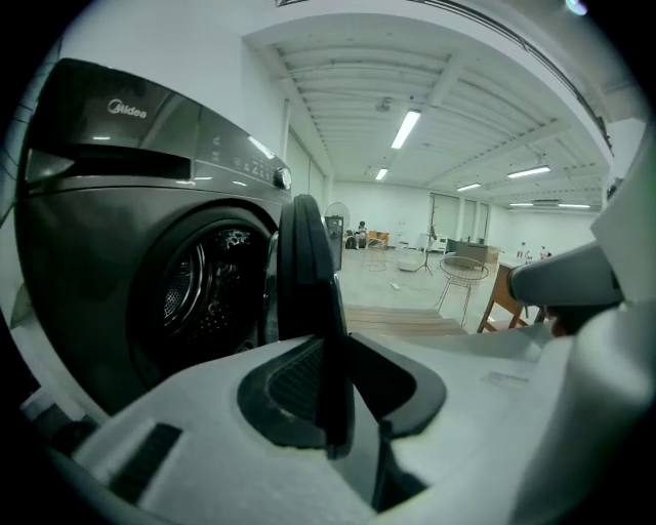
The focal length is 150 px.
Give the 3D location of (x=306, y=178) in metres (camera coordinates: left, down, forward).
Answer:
(0.575, -1.901, 3.322)

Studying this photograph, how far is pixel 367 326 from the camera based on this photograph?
1.157 m

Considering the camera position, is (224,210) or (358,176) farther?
(358,176)

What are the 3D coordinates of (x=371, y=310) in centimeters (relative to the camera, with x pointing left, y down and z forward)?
(-39.4, 49.0, 147.2)

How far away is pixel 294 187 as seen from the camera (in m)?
2.697

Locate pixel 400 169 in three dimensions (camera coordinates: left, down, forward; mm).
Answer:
(-2170, -2900, 4278)

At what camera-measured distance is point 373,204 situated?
5410 mm

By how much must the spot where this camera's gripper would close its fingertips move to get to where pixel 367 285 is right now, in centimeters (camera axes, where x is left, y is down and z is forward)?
(-54.5, 33.1, 224.3)

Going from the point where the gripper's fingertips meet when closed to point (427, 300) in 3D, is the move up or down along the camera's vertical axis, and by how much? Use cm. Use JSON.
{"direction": "down", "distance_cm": 50.6}

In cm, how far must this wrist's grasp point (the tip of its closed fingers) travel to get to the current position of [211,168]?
27.3

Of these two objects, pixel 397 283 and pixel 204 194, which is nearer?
pixel 204 194

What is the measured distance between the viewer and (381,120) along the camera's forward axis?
2.120 metres

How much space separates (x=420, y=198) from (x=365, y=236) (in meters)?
2.618

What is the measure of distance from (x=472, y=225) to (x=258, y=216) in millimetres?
7978

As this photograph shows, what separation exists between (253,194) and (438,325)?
1.505 m

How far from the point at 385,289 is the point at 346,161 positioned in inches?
158.90

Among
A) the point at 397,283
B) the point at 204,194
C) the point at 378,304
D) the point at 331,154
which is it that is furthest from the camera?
the point at 331,154

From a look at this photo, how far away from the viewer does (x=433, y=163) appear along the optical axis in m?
3.397

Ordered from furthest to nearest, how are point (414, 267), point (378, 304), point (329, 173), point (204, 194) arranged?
1. point (329, 173)
2. point (414, 267)
3. point (378, 304)
4. point (204, 194)

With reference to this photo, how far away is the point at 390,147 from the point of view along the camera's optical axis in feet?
10.087

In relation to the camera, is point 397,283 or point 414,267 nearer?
point 397,283

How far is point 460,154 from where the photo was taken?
100.31 inches

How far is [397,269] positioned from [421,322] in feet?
7.215

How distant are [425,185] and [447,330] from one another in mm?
5732

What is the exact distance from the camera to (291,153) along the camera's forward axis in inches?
92.37

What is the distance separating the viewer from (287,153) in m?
2.207

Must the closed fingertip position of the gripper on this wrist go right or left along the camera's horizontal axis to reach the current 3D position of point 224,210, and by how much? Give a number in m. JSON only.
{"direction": "left", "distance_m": 0.182}
